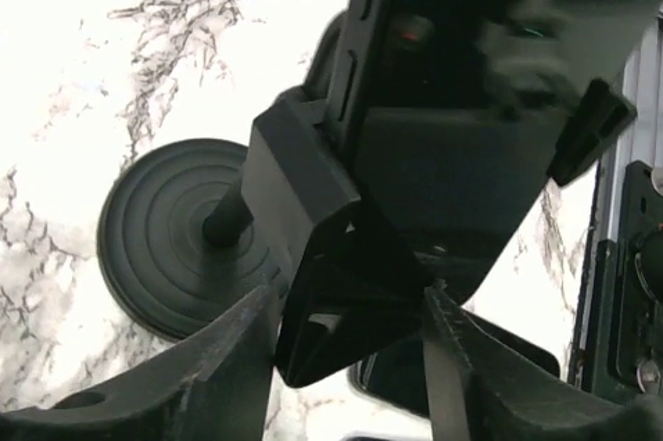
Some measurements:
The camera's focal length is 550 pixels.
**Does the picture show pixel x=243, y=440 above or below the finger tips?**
below

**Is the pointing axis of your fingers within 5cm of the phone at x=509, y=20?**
no

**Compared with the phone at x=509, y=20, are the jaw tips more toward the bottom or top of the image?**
bottom

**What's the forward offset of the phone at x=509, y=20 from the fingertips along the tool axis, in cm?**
1.5

